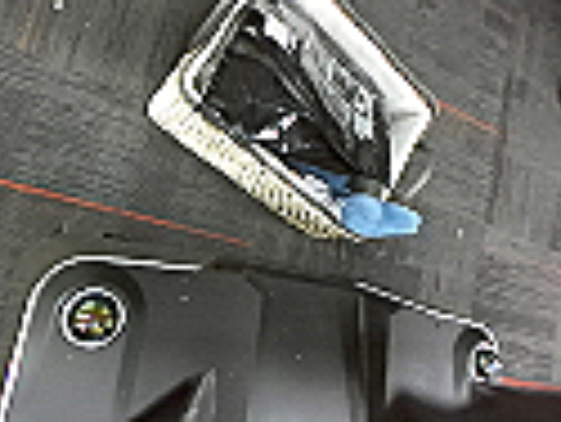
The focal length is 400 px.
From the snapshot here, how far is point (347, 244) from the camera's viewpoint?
84.6 cm

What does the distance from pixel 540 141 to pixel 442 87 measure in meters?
0.409

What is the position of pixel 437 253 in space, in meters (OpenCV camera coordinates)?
(0.371, 0.102, 0.964)

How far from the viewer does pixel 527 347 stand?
1.115 metres

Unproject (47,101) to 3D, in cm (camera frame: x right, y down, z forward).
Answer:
(-34.8, -16.4, 58.8)

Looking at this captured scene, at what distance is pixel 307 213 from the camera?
66.6 centimetres

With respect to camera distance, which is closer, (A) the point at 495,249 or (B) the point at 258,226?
(B) the point at 258,226

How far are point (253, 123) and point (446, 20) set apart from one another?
2.468ft

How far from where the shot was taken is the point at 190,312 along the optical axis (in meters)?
0.410

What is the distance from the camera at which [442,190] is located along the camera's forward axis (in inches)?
38.56

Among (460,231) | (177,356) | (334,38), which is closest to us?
(177,356)

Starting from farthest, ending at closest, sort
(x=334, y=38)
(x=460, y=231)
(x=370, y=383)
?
(x=460, y=231) > (x=334, y=38) > (x=370, y=383)

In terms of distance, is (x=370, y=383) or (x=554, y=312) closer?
(x=370, y=383)

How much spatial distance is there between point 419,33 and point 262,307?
788mm

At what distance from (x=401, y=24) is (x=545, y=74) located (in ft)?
1.820

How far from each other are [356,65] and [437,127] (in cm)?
37.7

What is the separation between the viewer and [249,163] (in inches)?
23.55

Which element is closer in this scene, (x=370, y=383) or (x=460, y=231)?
(x=370, y=383)

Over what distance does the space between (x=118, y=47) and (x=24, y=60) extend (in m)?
0.138

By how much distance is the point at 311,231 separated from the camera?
750 millimetres

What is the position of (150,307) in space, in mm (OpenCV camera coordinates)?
(-129, 96, 390)

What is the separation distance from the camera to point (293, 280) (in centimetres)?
53.7

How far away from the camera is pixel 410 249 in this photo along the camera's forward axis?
927mm
